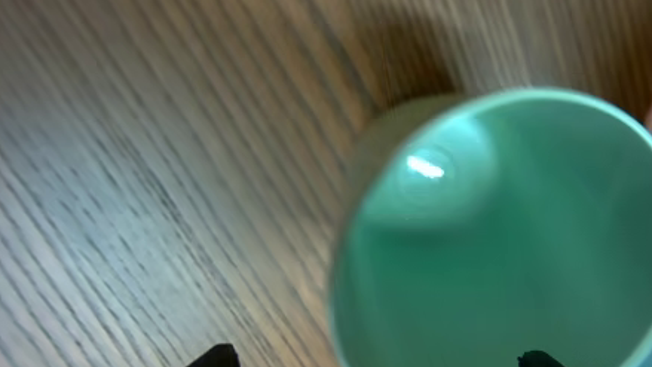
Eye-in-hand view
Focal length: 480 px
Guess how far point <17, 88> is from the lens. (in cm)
16.3
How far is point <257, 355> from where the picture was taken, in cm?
19.2
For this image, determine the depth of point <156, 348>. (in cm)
19.0
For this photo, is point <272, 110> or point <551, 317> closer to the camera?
point <551, 317>
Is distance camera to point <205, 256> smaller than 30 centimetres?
yes
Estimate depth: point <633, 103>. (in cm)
16.6
